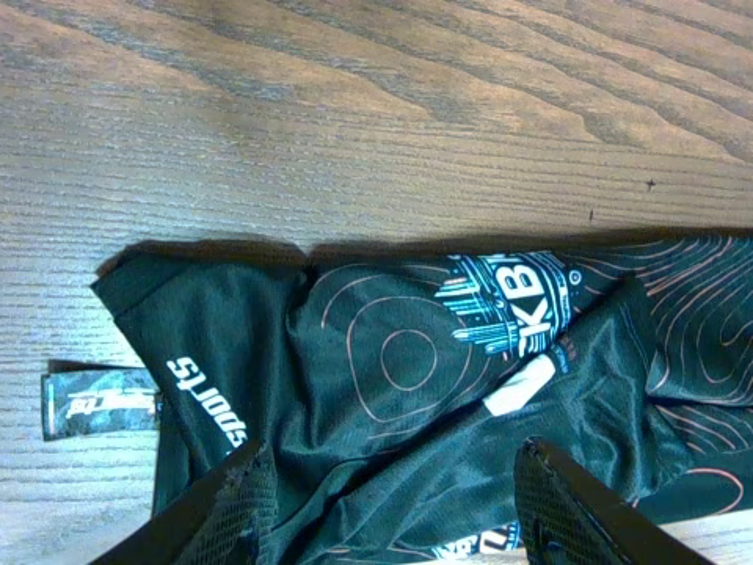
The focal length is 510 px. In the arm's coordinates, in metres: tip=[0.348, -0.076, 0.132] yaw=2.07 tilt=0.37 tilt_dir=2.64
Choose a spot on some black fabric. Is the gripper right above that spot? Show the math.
Black fabric: pixel (714, 338)
Spot straight below the gripper: (300, 289)
Error right in the picture ≈ 0.238 m
Error up in the picture ≈ -0.048 m
Picture right, in the arm's axes = (cos(yaw), sin(yaw)) = (cos(2.07), sin(2.07)) = (-0.479, 0.878)
Picture up, in the arm's axes = (-sin(yaw), cos(yaw)) = (-0.878, -0.479)
Move = error right × picture right + error up × picture up = 0.238 × (-0.479, 0.878) + (-0.048) × (-0.878, -0.479) = (-0.072, 0.232) m
New position = tip + move = (0.348, -0.076) + (-0.072, 0.232) = (0.276, 0.156) m
Length of the move = √((-0.072)² + 0.232²) = 0.243 m
Lined up (within 0.02 m)? 0.243 ≥ 0.02, so no
